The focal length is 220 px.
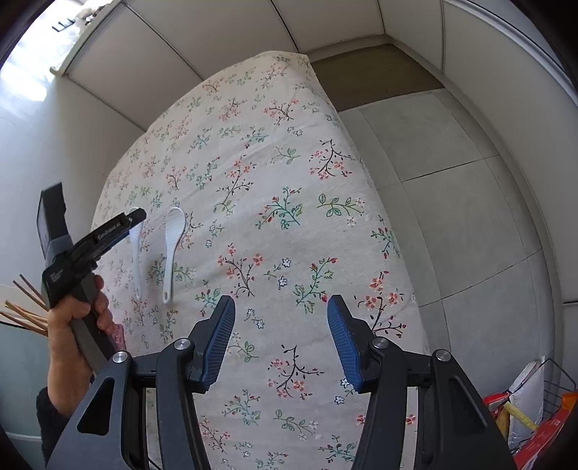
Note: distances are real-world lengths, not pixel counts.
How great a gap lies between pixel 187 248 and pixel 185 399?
0.789 ft

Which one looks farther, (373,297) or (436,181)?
(436,181)

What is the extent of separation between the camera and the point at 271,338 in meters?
0.196

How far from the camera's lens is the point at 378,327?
0.532 feet

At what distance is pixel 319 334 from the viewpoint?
181 millimetres

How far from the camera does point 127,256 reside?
13.19 inches

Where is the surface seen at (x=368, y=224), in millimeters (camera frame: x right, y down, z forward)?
(77, -18, 188)

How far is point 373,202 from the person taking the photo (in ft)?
0.649

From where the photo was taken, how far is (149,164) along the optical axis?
378mm

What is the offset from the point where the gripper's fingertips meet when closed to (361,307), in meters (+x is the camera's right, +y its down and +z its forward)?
(0.065, 0.016, 0.043)

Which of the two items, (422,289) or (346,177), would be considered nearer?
(346,177)

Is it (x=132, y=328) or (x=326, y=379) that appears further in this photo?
(x=132, y=328)

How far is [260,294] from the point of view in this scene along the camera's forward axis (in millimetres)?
211

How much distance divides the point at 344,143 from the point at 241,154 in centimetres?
13.3

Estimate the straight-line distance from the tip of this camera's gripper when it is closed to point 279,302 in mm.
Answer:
75

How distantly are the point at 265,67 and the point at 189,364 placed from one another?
43.7cm

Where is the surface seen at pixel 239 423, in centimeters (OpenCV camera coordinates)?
(-4.8, 20.0, 18.4)

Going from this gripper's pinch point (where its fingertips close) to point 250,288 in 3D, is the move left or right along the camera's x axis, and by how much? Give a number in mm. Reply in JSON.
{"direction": "left", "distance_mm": 33}

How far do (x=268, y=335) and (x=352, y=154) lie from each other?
20.8cm

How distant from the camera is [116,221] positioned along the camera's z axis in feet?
0.621

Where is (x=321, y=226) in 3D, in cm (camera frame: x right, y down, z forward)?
(3.6, -1.7, 20.3)

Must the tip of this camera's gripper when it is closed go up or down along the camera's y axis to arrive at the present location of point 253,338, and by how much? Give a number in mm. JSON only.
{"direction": "down", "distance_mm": 56}

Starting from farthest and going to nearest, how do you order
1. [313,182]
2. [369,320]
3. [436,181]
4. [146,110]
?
[146,110]
[436,181]
[313,182]
[369,320]

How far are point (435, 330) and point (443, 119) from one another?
60.2 cm

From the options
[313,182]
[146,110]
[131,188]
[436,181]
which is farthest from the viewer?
[146,110]

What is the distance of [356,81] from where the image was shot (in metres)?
0.620

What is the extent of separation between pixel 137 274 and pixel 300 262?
0.902ft
